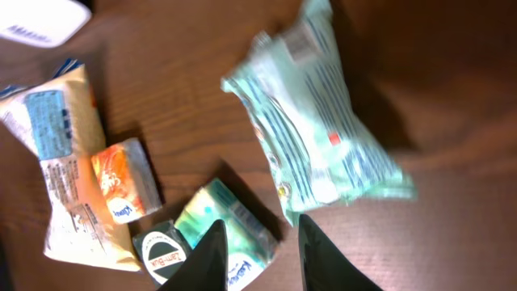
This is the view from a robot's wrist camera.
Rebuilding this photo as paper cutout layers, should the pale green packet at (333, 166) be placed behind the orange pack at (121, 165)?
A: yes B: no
B: no
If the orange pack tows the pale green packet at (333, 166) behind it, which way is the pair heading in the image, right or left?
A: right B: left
B: left
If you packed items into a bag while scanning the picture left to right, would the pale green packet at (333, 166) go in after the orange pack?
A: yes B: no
A: yes
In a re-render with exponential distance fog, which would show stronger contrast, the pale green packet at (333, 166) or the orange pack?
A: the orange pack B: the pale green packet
B: the pale green packet
